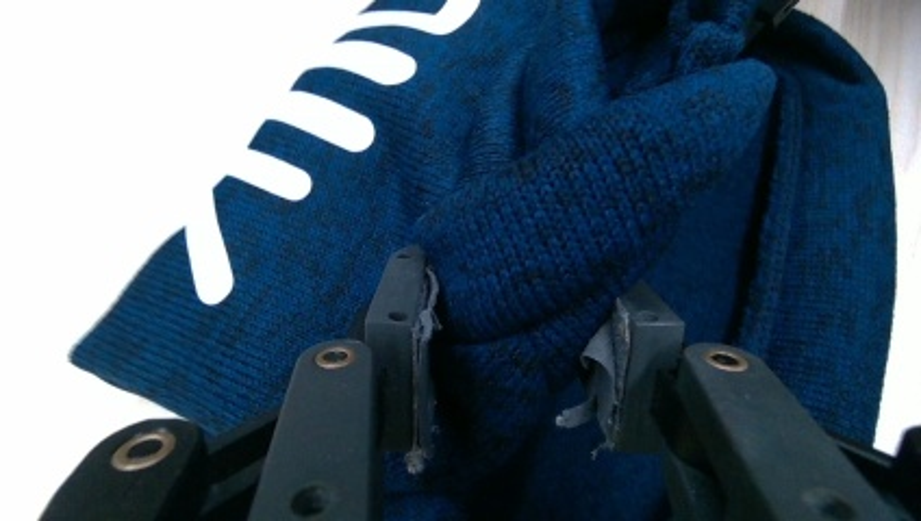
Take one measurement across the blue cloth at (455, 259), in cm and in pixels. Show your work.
Physical size: about 19.0 cm
Endpoints: (150, 259), (893, 259)
Size in pixels = 893 - 150 = 743 px
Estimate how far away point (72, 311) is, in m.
0.154
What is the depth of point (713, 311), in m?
0.117
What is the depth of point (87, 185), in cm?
18.0
